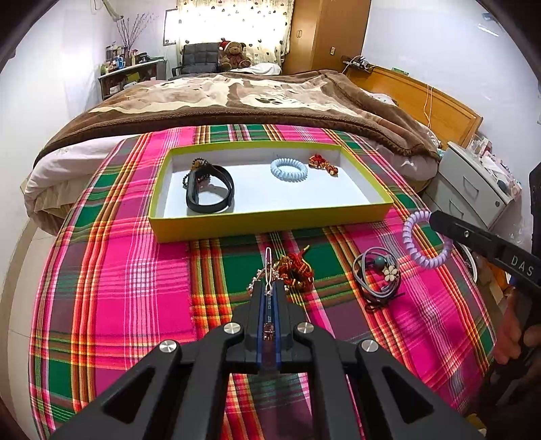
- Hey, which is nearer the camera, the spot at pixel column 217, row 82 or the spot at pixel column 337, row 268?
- The spot at pixel column 337, row 268.
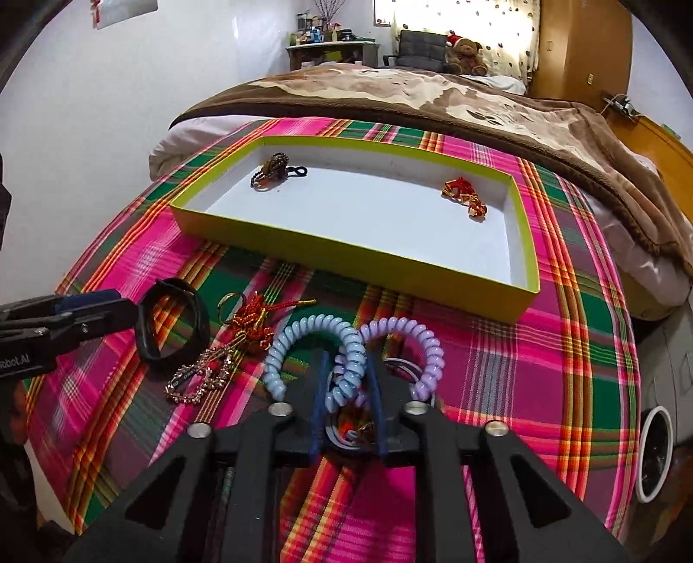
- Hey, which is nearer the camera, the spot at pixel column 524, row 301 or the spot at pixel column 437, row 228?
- The spot at pixel column 524, row 301.
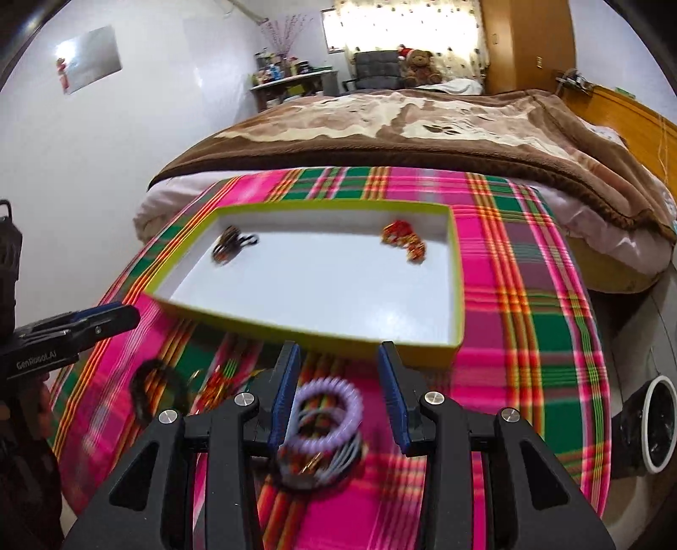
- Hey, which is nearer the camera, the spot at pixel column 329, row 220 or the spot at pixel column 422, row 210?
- The spot at pixel column 422, row 210.
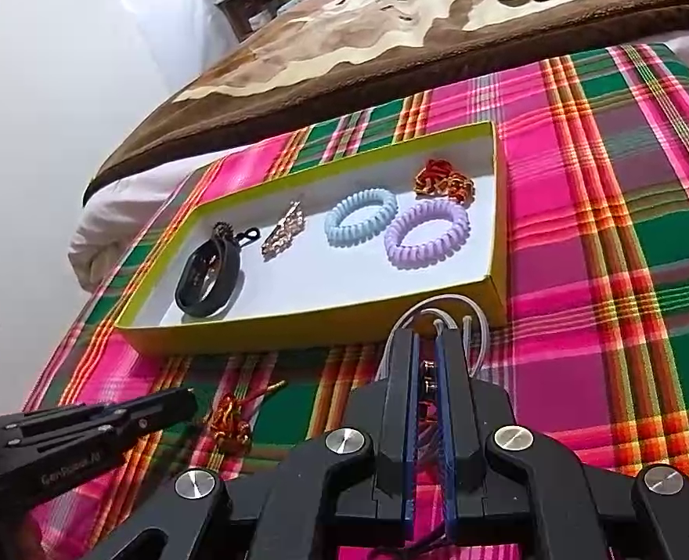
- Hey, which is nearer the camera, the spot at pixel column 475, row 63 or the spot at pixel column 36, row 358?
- The spot at pixel column 475, row 63.
